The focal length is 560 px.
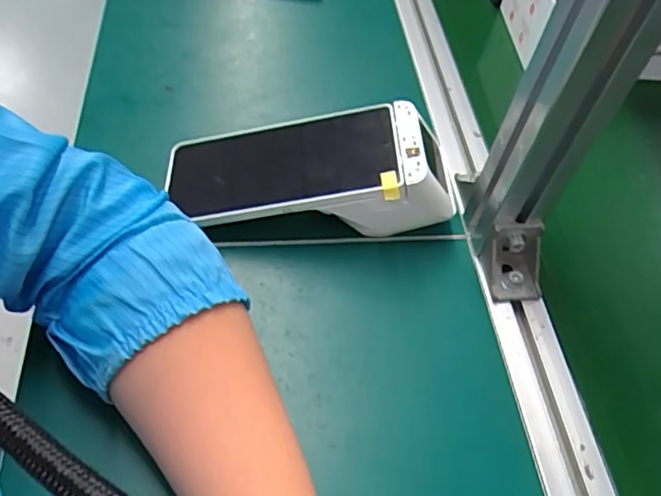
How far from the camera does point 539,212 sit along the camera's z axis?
14.88 inches

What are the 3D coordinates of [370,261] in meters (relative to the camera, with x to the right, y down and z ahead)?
(0.029, 0.010, 0.411)

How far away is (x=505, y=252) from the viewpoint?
402 mm

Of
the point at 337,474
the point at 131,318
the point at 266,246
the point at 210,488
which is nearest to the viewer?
the point at 210,488

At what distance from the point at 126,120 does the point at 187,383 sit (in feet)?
0.93

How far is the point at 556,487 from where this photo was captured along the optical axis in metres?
0.32

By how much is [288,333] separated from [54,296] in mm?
140

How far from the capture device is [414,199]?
1.235 ft

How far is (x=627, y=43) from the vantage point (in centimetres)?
27.3

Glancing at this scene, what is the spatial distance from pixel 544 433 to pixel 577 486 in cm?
3.3

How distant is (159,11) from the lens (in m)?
0.56

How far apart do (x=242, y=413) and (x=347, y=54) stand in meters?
0.40

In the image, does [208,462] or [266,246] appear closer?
[208,462]

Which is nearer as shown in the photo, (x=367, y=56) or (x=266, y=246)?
(x=266, y=246)

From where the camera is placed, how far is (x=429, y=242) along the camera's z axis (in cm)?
41.9

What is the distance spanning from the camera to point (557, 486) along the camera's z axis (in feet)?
1.05

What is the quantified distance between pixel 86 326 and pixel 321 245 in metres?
0.17

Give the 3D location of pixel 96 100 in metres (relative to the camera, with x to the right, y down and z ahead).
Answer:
(-0.199, -0.125, 0.478)

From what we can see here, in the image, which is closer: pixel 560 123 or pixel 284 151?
pixel 560 123

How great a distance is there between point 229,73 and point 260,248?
0.651 feet

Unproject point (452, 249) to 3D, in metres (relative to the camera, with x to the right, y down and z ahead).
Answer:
(0.090, 0.001, 0.414)

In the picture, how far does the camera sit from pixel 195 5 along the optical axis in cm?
57.6

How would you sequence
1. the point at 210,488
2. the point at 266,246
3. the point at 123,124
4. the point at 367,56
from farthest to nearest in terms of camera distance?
the point at 367,56, the point at 123,124, the point at 266,246, the point at 210,488
